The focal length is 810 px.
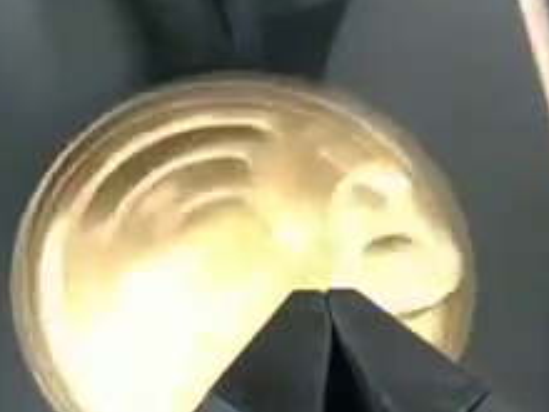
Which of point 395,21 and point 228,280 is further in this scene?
point 395,21

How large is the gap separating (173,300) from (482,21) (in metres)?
0.13

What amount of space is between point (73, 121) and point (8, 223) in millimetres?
32

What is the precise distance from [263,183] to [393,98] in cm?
6.8

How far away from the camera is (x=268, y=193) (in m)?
0.17

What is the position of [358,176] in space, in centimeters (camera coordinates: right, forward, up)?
(1.7, 16.7, 0.6)

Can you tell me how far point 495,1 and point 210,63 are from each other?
0.09 m

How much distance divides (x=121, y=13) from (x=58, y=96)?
0.03 m

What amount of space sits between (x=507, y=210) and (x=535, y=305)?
2.6 centimetres

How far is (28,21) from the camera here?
0.727 ft

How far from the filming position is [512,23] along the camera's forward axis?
238 millimetres

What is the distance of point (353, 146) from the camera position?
0.17m

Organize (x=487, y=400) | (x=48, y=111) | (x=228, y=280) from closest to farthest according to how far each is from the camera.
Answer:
(x=487, y=400) → (x=228, y=280) → (x=48, y=111)

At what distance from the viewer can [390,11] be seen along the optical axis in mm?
235

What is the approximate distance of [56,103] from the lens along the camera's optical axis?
0.21 m

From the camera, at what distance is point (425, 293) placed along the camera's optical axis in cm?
15.7

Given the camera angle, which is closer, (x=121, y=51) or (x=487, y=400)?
(x=487, y=400)

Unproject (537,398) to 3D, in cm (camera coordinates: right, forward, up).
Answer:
(5.9, 18.5, -4.3)

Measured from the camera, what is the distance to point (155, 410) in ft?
0.49

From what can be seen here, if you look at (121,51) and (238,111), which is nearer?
(238,111)

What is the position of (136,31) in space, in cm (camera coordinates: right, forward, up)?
(-3.9, 22.3, 4.9)

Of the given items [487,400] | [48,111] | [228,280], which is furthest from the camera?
[48,111]

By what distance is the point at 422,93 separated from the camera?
22.2cm
